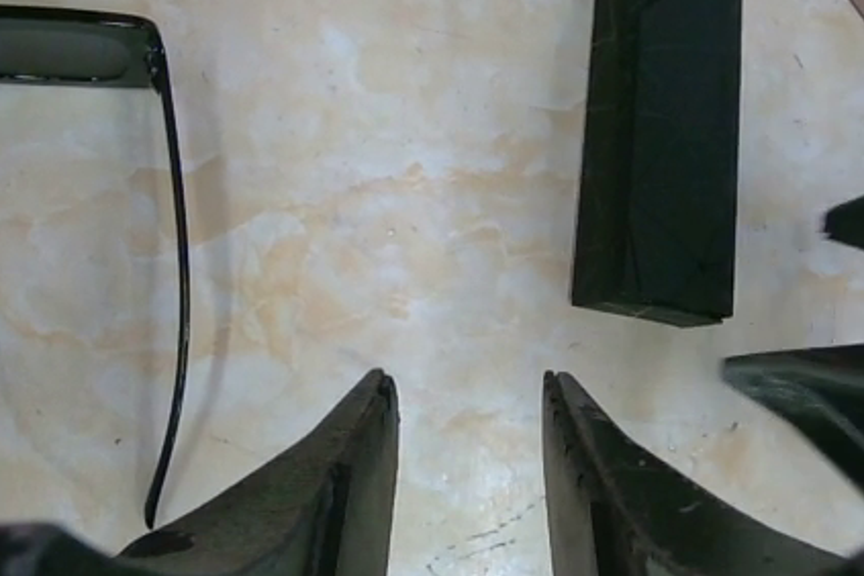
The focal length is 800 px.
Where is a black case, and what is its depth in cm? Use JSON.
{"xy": [660, 107], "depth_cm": 29.3}
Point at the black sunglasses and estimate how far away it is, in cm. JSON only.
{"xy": [7, 45], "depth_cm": 23.2}
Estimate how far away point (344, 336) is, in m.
0.281
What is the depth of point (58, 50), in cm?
23.7
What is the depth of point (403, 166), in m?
0.297
